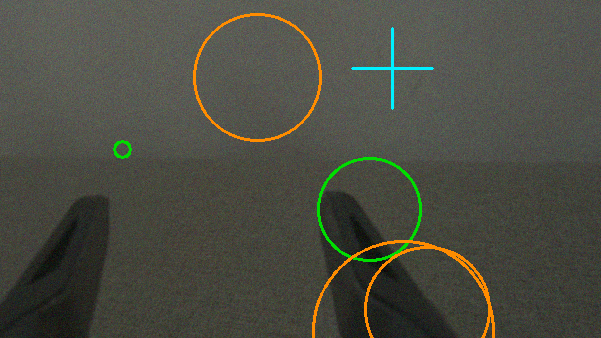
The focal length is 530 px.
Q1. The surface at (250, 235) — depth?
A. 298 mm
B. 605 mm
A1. A

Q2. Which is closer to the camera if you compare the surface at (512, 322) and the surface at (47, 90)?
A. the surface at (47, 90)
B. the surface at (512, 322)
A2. B

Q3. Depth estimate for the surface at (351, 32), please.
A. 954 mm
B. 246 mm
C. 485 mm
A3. C

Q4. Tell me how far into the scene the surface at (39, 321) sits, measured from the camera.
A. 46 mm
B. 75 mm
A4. B

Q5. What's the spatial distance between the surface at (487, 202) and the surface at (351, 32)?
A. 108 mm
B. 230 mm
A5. B

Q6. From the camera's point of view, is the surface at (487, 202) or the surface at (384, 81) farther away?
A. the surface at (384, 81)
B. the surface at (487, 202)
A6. A

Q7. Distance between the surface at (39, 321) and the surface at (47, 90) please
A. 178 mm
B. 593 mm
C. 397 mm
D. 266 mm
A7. B

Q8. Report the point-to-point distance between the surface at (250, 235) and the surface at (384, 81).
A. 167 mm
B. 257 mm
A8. B

